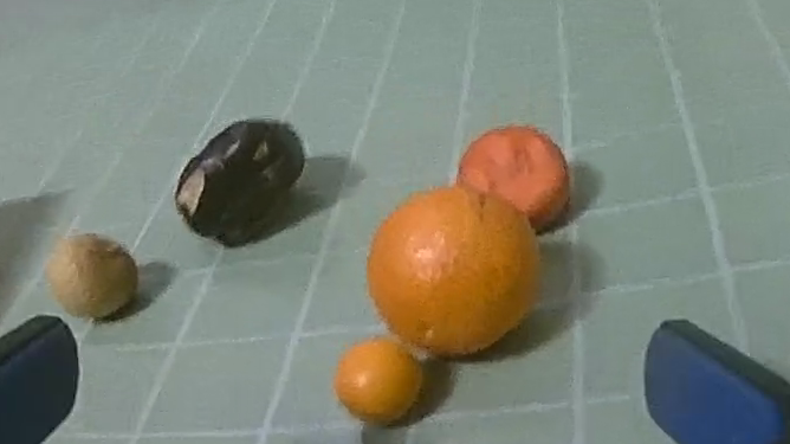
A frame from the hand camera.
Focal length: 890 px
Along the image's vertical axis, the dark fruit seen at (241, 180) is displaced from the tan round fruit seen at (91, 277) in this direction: up.
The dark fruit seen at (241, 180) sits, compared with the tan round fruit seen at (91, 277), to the right in the photo.
